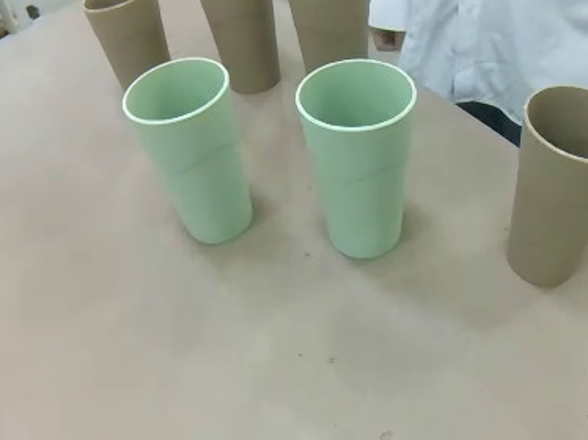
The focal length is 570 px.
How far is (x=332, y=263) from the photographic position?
0.511m

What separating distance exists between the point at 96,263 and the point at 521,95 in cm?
55.9

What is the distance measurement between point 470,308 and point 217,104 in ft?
0.881

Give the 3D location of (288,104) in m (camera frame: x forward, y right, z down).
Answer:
(0.674, -0.007, -0.140)

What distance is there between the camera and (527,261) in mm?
451

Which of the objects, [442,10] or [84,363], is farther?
[442,10]

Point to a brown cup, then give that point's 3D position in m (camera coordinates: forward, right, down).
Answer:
(573, 183), at (0.355, 0.190, -0.030)

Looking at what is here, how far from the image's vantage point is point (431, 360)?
434mm

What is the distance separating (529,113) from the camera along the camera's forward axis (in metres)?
0.386

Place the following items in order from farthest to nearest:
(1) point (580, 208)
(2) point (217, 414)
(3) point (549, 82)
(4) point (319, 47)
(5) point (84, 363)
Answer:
(3) point (549, 82)
(4) point (319, 47)
(5) point (84, 363)
(2) point (217, 414)
(1) point (580, 208)

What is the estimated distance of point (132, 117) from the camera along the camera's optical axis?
0.428 meters

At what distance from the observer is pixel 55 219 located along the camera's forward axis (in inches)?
23.92

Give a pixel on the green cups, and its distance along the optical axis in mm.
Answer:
(189,148), 444 mm

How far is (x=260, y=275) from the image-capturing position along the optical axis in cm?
51.4

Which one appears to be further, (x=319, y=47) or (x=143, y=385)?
(x=319, y=47)

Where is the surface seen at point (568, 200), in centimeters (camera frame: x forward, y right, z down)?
(37.0, 19.5, -1.8)

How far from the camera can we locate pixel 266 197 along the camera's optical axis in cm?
57.8

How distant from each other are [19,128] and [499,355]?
0.692m

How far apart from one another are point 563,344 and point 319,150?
256 mm
